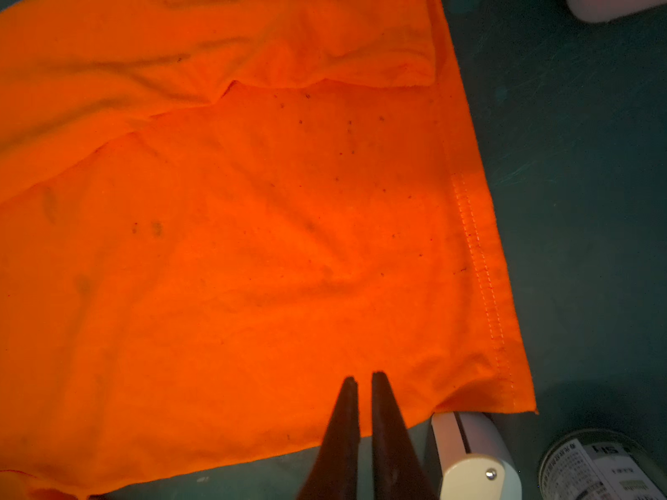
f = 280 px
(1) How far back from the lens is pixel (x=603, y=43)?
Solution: ~13.7 cm
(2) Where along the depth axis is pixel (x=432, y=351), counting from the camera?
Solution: ~18.6 cm
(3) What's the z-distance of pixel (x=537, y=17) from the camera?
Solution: ~14.0 cm
